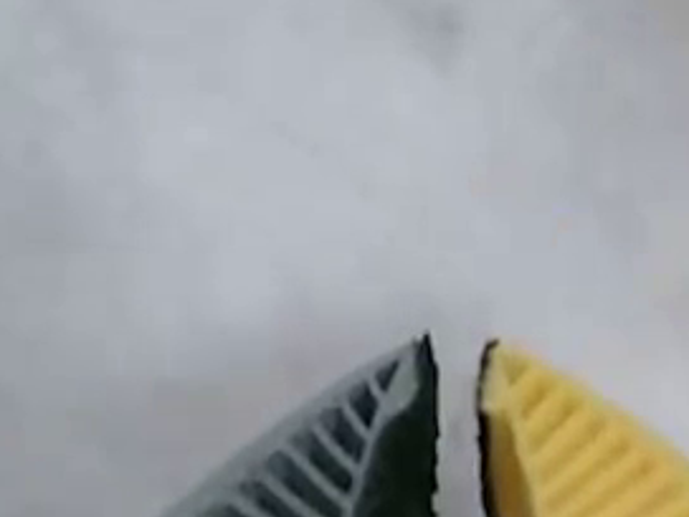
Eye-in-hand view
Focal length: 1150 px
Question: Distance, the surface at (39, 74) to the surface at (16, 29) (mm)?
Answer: Approximately 7 mm

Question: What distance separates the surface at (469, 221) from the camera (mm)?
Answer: Approximately 149 mm

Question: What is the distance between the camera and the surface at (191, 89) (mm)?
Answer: Approximately 159 mm

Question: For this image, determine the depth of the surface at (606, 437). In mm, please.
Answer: Approximately 111 mm

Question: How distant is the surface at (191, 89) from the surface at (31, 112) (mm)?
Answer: Approximately 23 mm

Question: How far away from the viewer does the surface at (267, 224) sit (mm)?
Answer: Approximately 156 mm

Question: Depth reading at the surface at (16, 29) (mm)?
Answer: Approximately 166 mm

